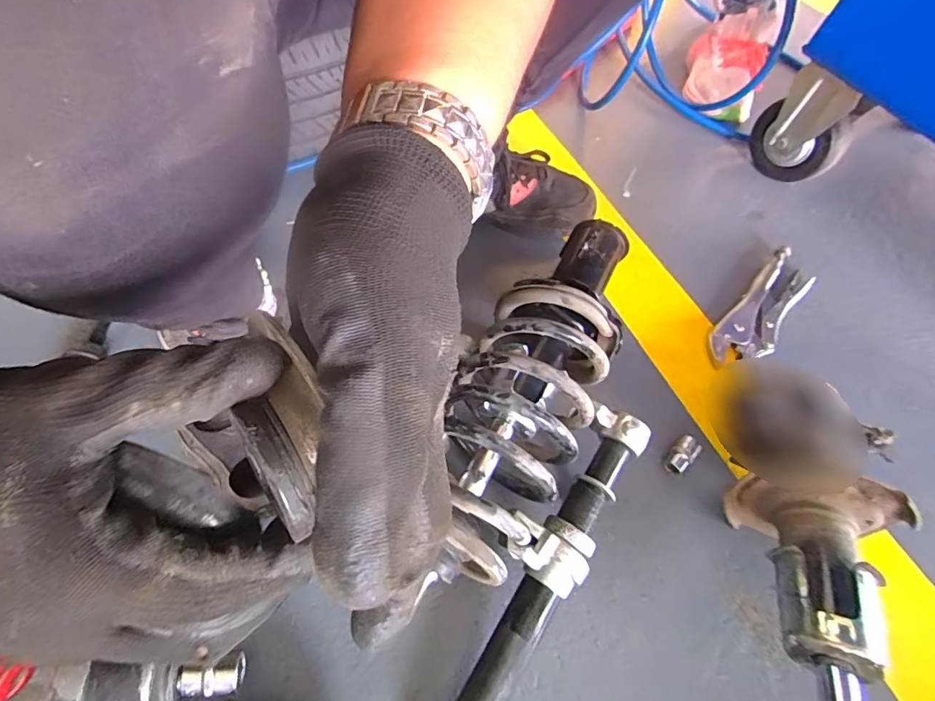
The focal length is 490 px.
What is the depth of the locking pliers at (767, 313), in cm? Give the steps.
Opposite edges: (798, 269), (720, 365)
Physical span across the view ≈ 15.3 cm
Span in pixels = √((798 − 720)² + (365 − 269)²) = 124 px
Depth = focal length × physical span ÷ span in pixels = 490 × 15.3 ÷ 124 = 60.5 cm
